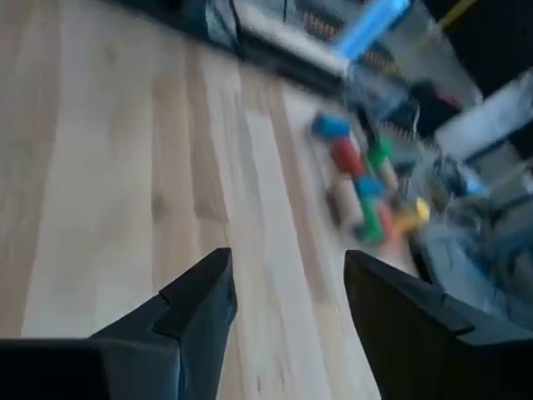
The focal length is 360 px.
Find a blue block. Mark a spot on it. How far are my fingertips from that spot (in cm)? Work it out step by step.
Where the fingertips would meet: pixel (293, 263), depth ~ 10.9 cm
Blue block: pixel (330, 127), depth ~ 56.3 cm
Ahead = object depth - fingertip depth = 56.3 - 10.9 = 45.4 cm
Right of the fingertips ~ 10.2 cm
Down from the fingertips ~ -13.5 cm
Straight-line distance = sqrt(ahead**2 + right**2 + down**2) = sqrt(45.4**2 + 10.2**2 + (-13.5)**2) = 48.5 cm
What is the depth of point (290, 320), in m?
0.361
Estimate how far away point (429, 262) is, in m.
0.540
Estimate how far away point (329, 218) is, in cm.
48.2
